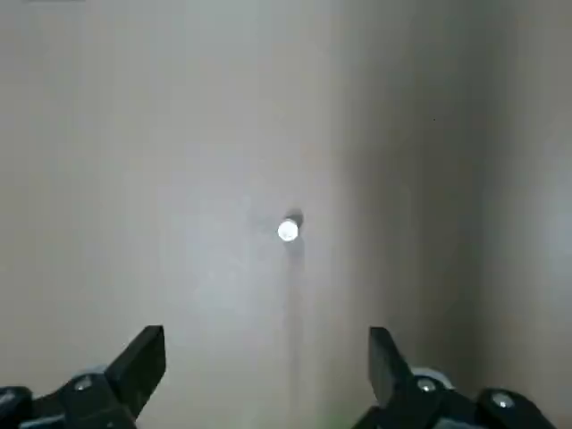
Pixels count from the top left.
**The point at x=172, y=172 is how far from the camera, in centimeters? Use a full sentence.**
The distance from the camera to the point at x=172, y=172 comes out to 61.6 cm.

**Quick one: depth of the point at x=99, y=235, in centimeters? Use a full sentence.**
The picture puts the point at x=99, y=235 at a depth of 63.6 cm.

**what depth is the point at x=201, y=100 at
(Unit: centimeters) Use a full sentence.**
The point at x=201, y=100 sits 59.7 cm from the camera.

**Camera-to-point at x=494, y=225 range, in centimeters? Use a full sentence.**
Seen from the camera, the point at x=494, y=225 lies at a depth of 61.0 cm.

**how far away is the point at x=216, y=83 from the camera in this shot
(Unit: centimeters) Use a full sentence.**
In camera coordinates, the point at x=216, y=83 has a depth of 59.2 cm.

